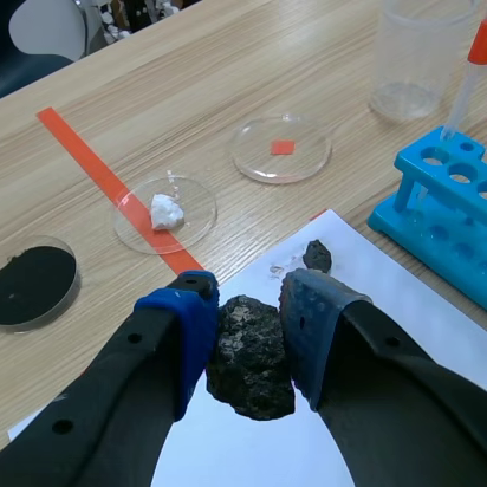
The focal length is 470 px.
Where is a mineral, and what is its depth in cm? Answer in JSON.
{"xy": [251, 361], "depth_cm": 13.5}
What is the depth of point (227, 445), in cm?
29.3
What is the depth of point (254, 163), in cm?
43.0
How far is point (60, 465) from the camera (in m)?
0.069
